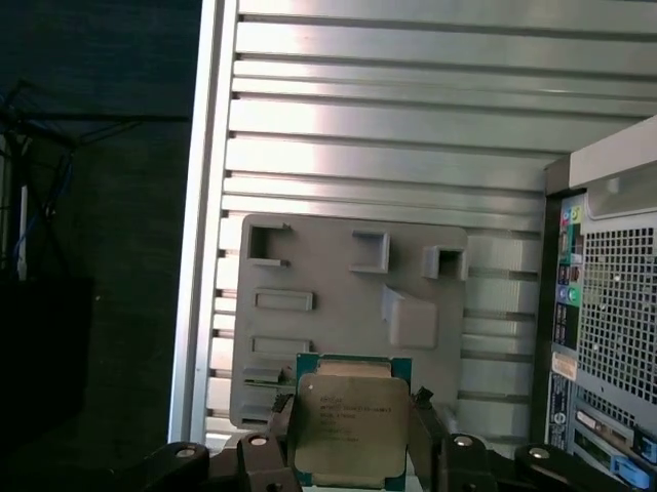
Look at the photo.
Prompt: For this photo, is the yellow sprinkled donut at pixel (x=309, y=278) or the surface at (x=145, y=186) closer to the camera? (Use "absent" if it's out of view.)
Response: absent

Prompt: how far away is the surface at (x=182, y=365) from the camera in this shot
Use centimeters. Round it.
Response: 40

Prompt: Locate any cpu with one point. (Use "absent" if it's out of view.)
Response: (x=348, y=414)

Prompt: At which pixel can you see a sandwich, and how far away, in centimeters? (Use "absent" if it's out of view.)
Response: absent

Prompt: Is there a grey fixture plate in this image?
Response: yes

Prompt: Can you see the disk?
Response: no

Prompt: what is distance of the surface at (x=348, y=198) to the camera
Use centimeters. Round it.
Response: 40

